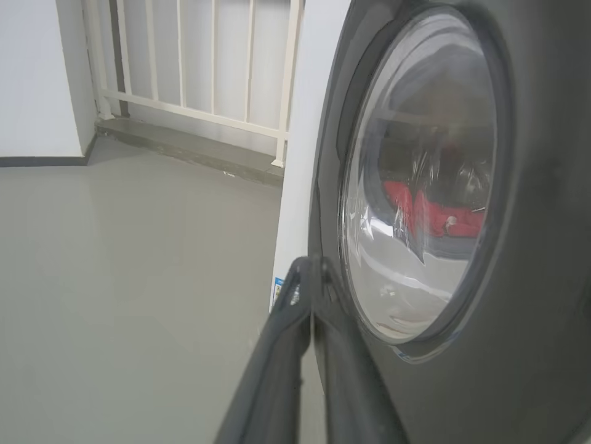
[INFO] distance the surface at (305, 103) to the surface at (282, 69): 82.3cm
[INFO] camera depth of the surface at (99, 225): 103.8cm
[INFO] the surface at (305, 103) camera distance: 49.2cm
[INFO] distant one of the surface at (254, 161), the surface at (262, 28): the surface at (254, 161)
